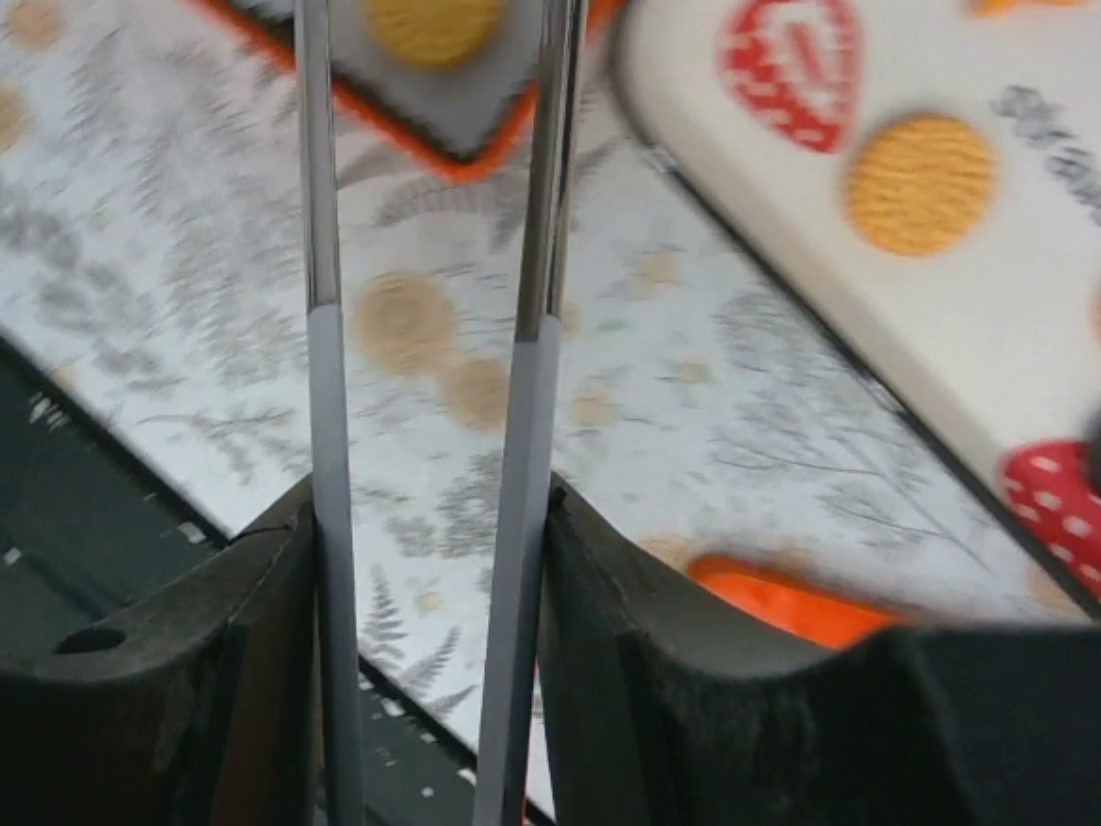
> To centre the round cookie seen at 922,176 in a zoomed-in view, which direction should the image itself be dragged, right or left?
left
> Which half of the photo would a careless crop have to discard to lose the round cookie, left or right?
right
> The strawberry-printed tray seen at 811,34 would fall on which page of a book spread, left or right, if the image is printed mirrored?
left
